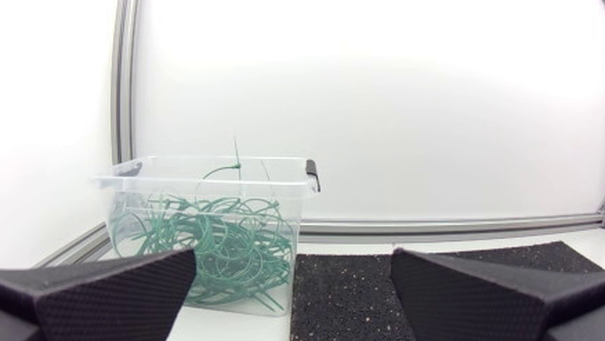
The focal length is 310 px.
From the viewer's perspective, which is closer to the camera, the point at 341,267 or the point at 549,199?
the point at 341,267

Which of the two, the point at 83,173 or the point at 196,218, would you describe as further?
the point at 83,173

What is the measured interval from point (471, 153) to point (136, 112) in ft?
2.42

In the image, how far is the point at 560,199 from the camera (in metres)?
0.64

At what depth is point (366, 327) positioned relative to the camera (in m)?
0.32

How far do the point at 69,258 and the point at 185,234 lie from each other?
0.25 meters

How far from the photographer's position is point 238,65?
0.59 meters

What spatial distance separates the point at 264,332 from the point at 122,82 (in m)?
0.54

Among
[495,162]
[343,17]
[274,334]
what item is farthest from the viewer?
[495,162]

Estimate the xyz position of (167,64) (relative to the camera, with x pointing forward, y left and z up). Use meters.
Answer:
(0.587, 0.280, 0.224)

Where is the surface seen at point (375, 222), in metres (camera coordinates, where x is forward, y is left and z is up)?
(0.620, -0.148, -0.106)

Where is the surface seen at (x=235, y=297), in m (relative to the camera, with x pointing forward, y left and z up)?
(0.356, 0.081, -0.156)

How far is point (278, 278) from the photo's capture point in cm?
34.9

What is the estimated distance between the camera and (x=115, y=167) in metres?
0.40

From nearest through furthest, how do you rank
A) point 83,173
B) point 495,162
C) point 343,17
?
point 83,173
point 343,17
point 495,162

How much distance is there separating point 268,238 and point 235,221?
40 mm

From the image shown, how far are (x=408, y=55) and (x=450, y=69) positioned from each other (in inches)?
4.00

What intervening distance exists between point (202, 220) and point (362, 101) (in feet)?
1.33

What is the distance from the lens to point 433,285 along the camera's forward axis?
0.08 m

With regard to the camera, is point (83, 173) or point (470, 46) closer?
point (83, 173)

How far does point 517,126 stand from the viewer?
609 mm

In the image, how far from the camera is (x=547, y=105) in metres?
0.60

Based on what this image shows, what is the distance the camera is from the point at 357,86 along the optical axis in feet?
1.96
